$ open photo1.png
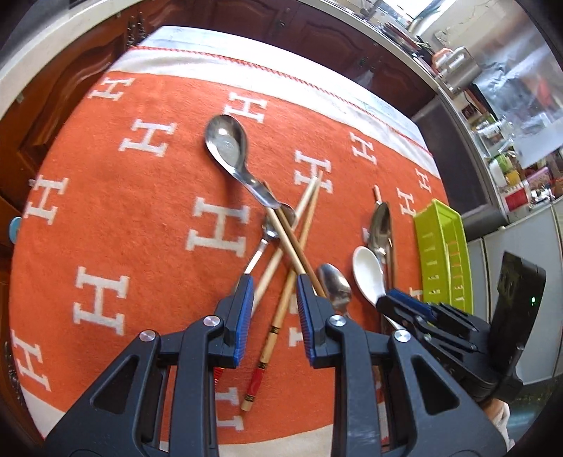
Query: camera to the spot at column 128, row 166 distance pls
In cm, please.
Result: about 15.2 cm
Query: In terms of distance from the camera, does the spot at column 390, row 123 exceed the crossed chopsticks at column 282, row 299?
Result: yes
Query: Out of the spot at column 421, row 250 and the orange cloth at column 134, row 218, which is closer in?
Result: the orange cloth at column 134, row 218
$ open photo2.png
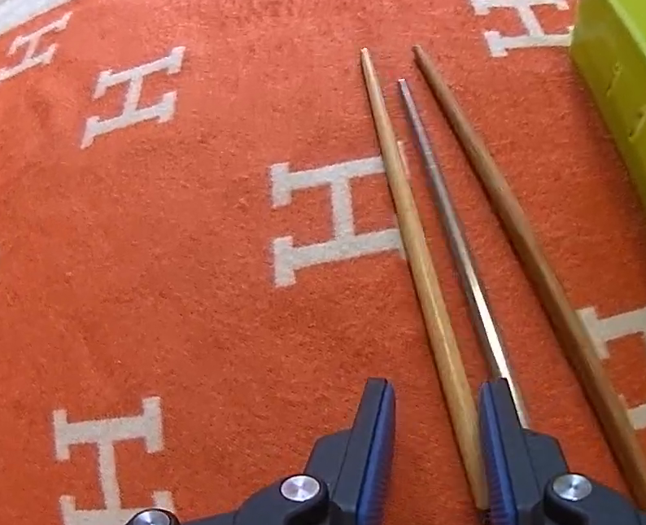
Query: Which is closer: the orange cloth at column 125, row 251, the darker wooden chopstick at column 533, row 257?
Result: the darker wooden chopstick
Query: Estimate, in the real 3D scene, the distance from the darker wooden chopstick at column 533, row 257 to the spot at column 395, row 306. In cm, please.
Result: about 4.4 cm
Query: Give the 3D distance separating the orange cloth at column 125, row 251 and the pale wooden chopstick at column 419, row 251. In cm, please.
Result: about 10.2 cm
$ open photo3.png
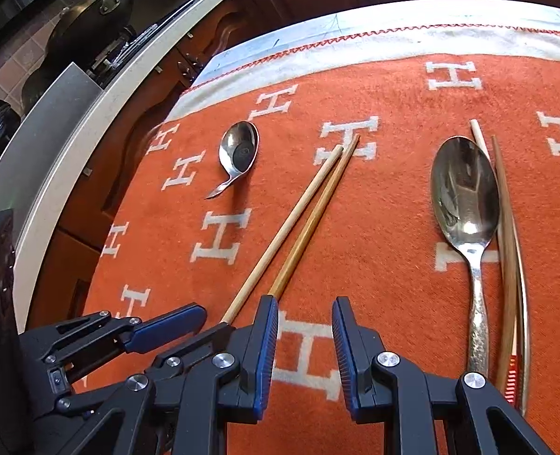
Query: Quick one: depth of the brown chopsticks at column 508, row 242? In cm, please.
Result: about 11.1 cm
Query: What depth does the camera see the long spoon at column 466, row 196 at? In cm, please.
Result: about 12.4 cm
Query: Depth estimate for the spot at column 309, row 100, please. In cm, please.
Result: about 24.6 cm
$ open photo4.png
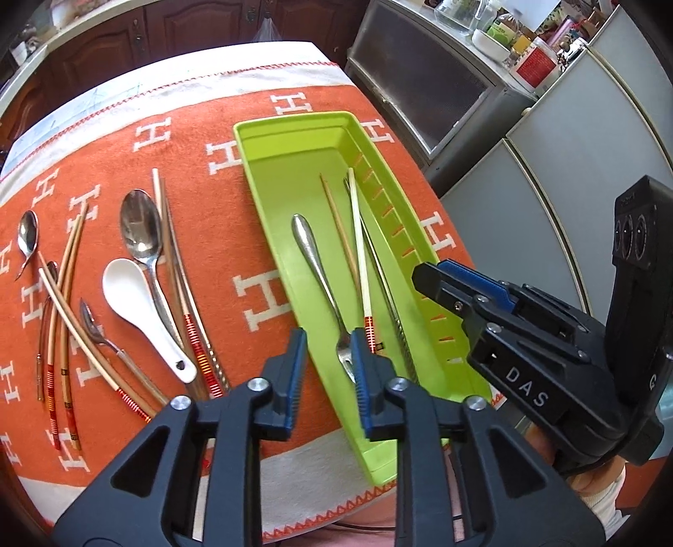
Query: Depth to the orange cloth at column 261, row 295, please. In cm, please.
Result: about 19.6 cm
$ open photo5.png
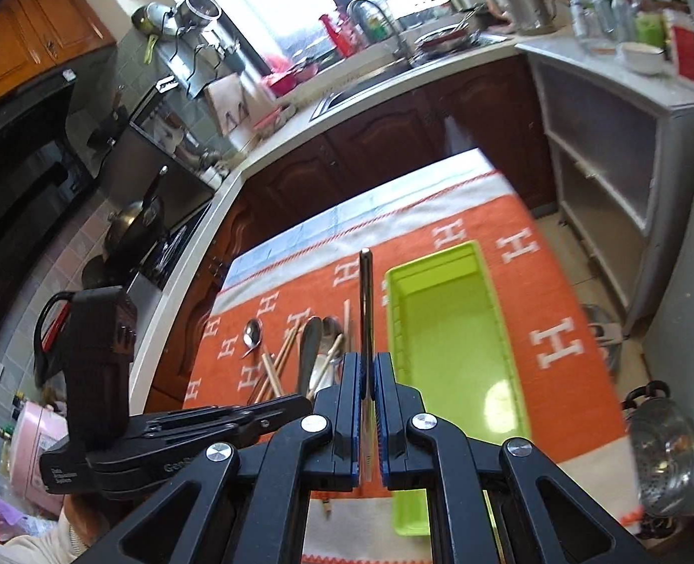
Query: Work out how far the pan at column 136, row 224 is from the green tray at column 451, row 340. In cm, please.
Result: about 89.7 cm
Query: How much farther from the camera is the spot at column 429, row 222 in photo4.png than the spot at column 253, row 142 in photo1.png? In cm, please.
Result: 5.1 cm
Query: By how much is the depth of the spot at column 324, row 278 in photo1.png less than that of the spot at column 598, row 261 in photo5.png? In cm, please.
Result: 58.7 cm
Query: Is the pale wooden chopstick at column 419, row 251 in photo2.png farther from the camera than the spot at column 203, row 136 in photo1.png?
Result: no
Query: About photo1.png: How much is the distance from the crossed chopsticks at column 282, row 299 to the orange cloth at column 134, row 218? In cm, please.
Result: about 13.3 cm
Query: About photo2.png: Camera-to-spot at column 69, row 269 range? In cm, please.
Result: about 17.1 cm
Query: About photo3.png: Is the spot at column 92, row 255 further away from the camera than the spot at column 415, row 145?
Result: yes
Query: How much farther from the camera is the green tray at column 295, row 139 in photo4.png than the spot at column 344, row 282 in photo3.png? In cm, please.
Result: 7.9 cm
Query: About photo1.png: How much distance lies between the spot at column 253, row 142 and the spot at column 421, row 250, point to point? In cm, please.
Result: about 26.9 cm
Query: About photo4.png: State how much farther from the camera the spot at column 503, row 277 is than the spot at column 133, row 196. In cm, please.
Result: about 39.2 cm
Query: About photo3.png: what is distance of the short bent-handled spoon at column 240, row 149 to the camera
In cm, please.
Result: about 24.5 cm
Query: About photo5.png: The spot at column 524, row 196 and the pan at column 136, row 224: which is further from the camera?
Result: the spot at column 524, row 196
